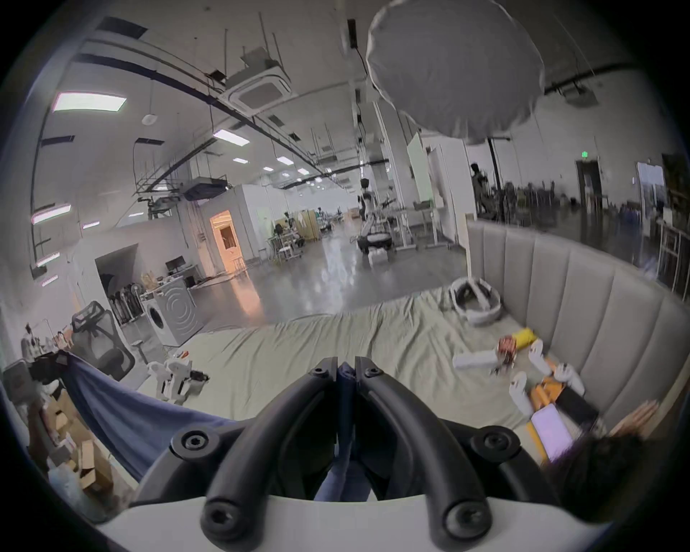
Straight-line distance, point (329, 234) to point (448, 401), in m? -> 6.923 m
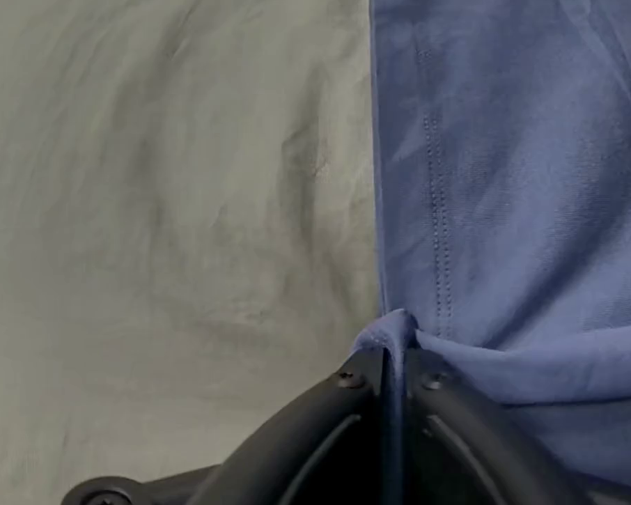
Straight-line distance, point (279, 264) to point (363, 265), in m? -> 0.024 m
